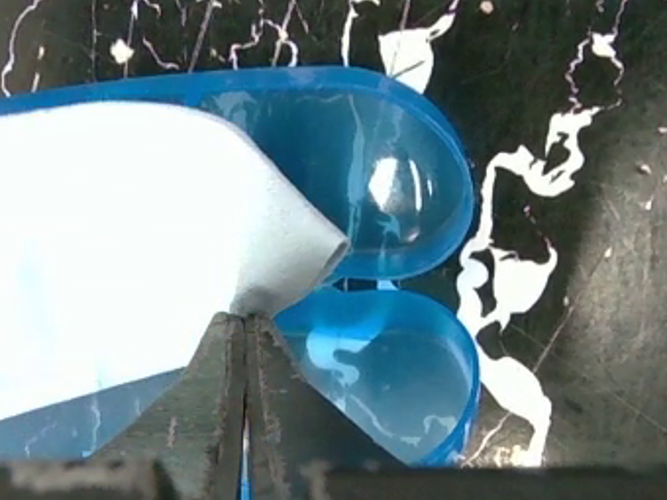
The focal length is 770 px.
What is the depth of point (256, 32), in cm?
20.5
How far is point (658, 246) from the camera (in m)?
0.181
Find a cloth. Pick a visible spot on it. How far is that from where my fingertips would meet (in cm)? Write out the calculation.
Where the fingertips would meet: pixel (242, 340), depth ~ 14.9 cm
Cloth: pixel (89, 232), depth ~ 16.0 cm
Forward = object depth - fingertip depth = 16.0 - 14.9 = 1.1 cm
Right of the fingertips ~ -3.2 cm
Down from the fingertips ~ -2.1 cm
Distance = sqrt(forward**2 + right**2 + down**2) = sqrt(1.1**2 + (-3.2)**2 + (-2.1)**2) = 4.0 cm
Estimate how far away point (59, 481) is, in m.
0.033
